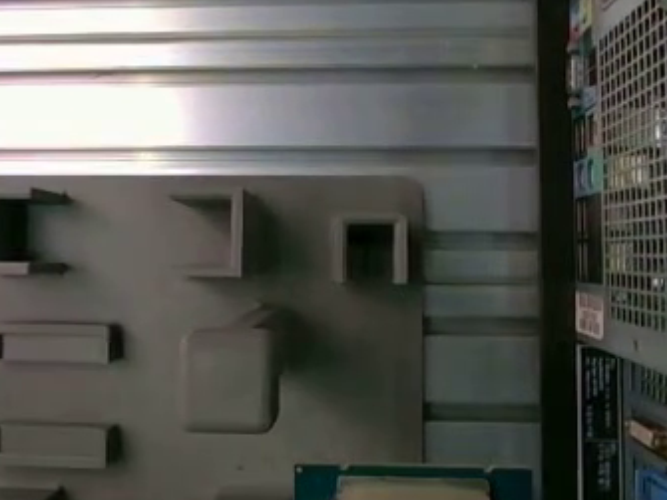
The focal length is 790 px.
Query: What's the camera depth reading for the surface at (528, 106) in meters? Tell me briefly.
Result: I'd say 0.367 metres.
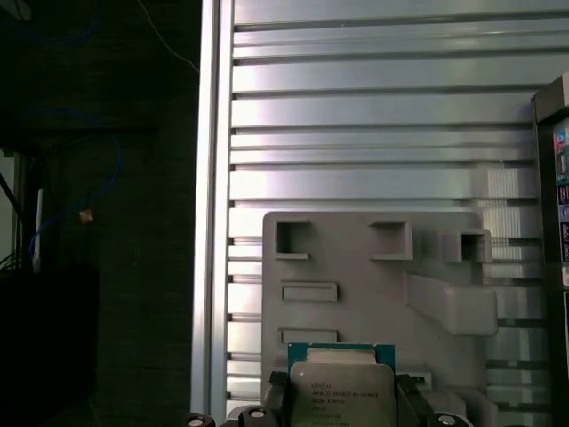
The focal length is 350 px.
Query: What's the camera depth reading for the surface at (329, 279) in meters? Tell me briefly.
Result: I'd say 0.352 metres.
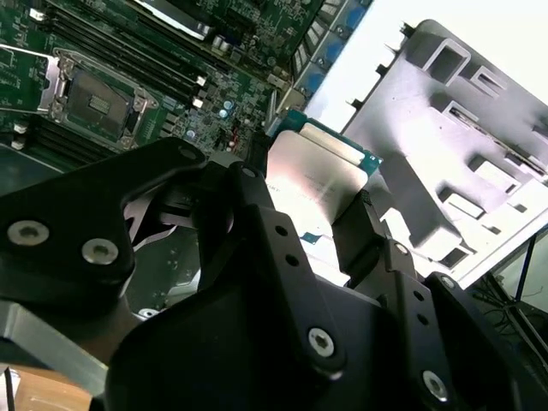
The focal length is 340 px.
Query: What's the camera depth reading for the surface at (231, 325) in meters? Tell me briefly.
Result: I'd say 0.069 metres.
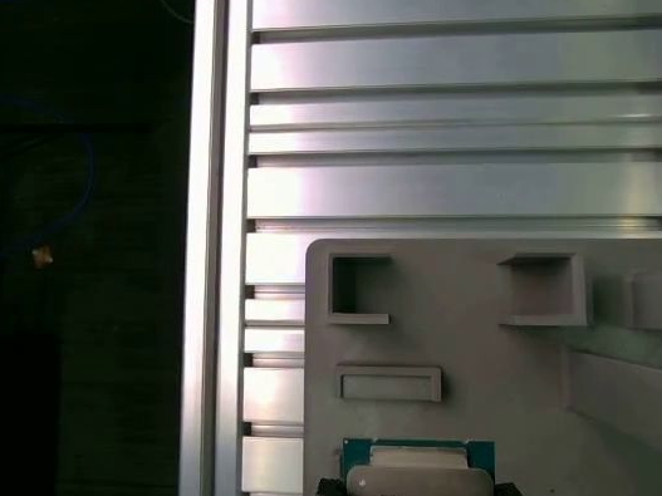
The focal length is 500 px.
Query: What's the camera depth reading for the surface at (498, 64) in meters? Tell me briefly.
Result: I'd say 0.295 metres.
